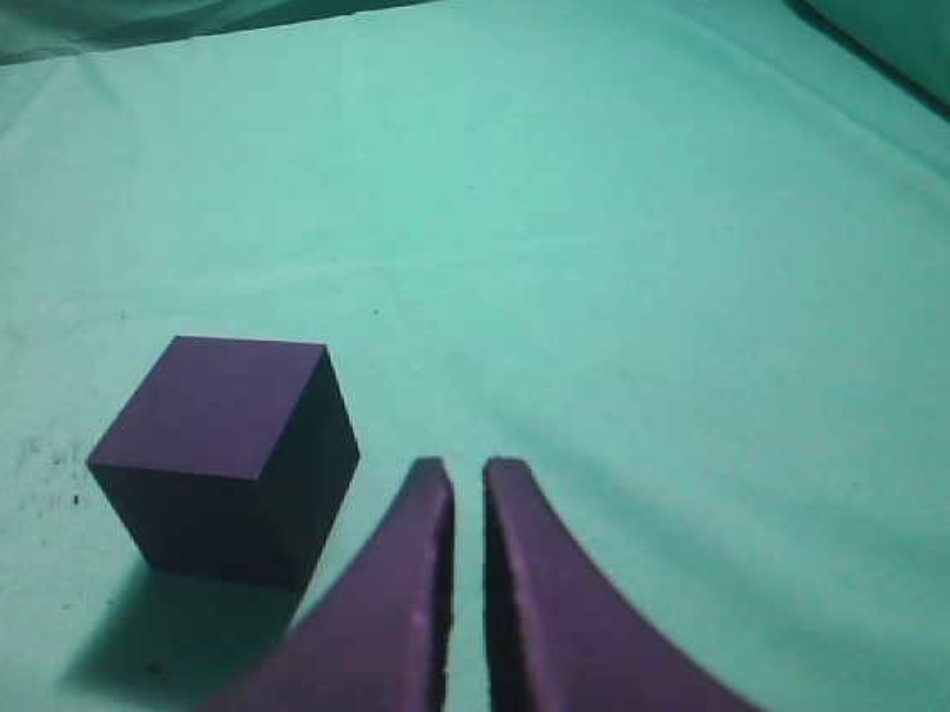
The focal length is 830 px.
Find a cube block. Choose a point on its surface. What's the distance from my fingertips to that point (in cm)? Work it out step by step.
Where the fingertips would meet: pixel (459, 450), depth ≈ 12.1 cm
Cube block: pixel (226, 461), depth ≈ 22.7 cm
Forward = object depth - fingertip depth = 22.7 - 12.1 = 10.6 cm
Right of the fingertips ≈ -6.5 cm
Down from the fingertips ≈ 2.5 cm
Distance = sqrt(forward^2 + right^2 + down^2) = sqrt(10.6^2 + (-6.5)^2 + 2.5^2) = 12.7 cm
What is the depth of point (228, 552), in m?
0.251
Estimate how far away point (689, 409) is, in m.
0.298
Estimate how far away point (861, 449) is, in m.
0.275
